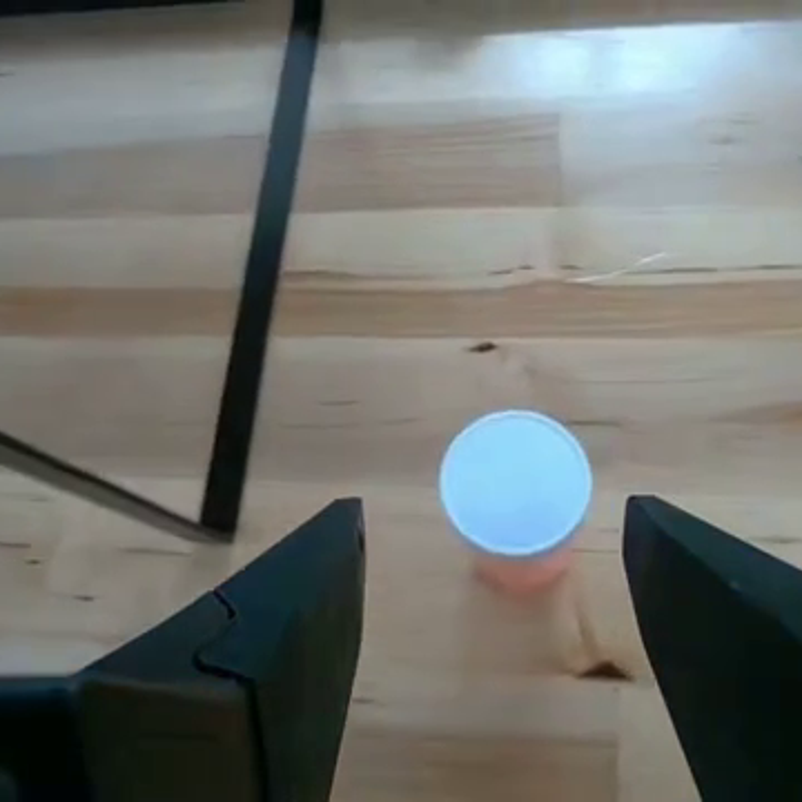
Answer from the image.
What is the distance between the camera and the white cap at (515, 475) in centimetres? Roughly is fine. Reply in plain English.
Seen from the camera, the white cap at (515, 475) lies at a depth of 12 cm.
